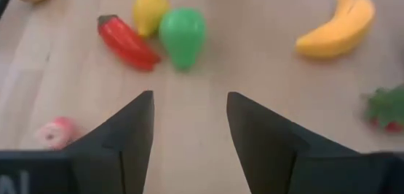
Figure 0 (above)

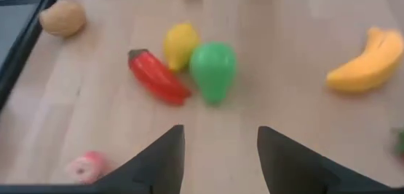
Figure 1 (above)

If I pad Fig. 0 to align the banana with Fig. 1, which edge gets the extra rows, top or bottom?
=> Top
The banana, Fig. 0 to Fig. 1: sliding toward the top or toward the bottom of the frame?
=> Toward the bottom
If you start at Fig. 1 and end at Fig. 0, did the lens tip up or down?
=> Down
